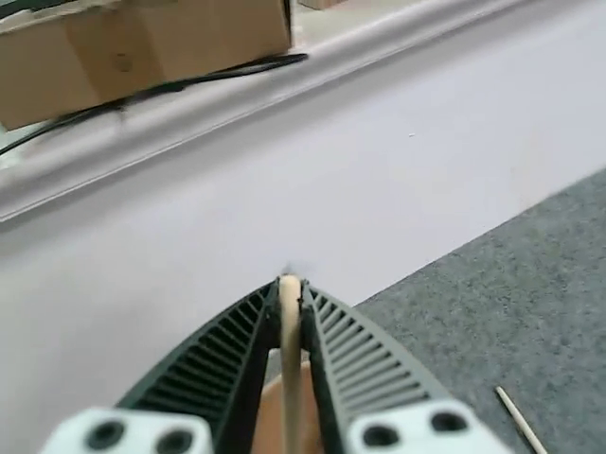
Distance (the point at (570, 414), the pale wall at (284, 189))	261 millimetres
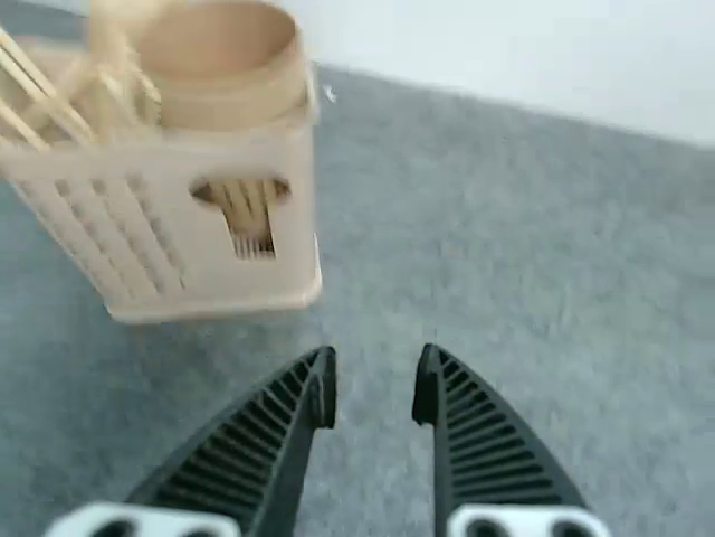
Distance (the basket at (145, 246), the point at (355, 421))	156 millimetres
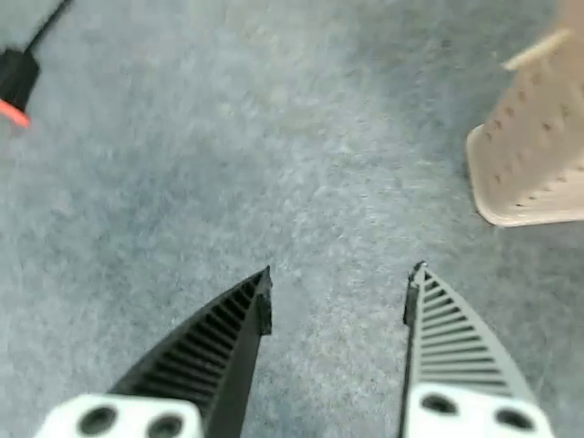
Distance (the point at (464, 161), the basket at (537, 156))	78 millimetres
